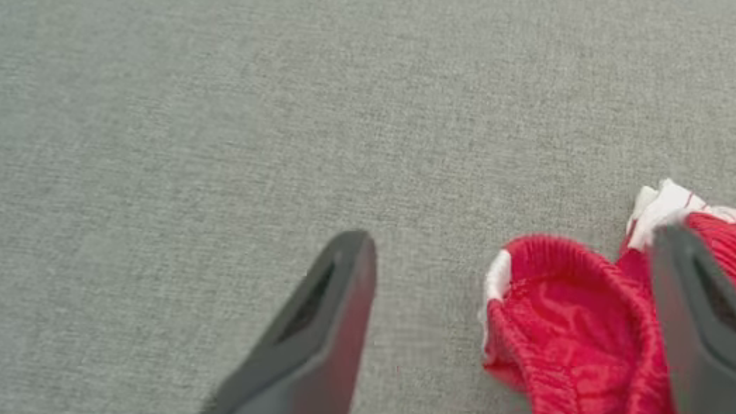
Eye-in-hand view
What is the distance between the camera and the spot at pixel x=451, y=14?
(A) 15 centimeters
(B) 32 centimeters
B
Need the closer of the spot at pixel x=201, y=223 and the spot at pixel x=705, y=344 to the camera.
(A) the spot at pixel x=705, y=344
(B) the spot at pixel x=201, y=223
A
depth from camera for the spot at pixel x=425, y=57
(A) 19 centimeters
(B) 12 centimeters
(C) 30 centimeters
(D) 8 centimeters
C
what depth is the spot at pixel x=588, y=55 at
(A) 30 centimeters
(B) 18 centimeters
A
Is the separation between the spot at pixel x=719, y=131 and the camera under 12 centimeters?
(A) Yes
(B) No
B
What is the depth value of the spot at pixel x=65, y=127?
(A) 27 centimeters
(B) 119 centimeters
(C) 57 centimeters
A
